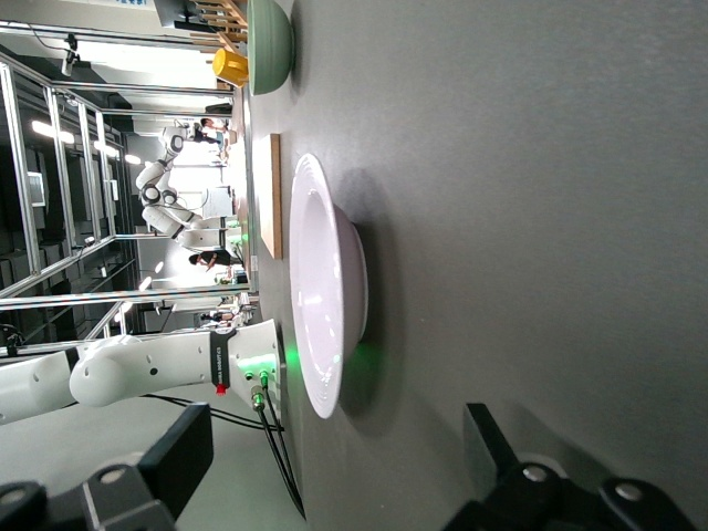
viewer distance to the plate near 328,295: 0.39 m
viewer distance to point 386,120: 0.27 m
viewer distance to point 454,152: 0.19 m
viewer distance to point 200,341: 0.90 m
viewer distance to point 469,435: 0.14 m
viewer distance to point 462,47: 0.18 m
